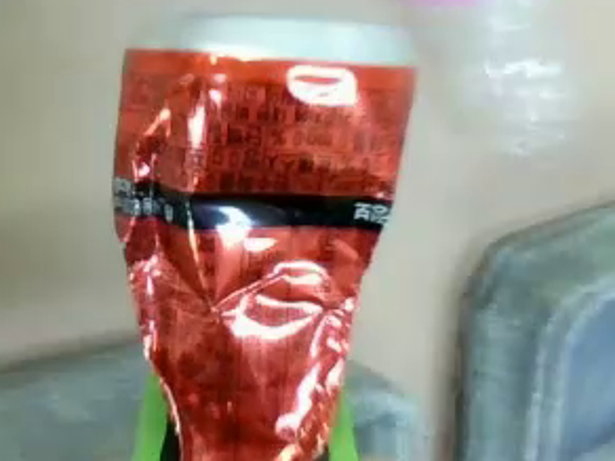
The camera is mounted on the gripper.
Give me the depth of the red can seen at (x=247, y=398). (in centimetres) 11.8 cm
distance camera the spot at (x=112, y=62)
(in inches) 10.7 in
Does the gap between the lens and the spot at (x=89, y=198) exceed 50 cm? no
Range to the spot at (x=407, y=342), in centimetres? 38.6 cm
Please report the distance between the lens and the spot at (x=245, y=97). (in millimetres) 108 mm
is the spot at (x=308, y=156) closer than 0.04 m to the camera no
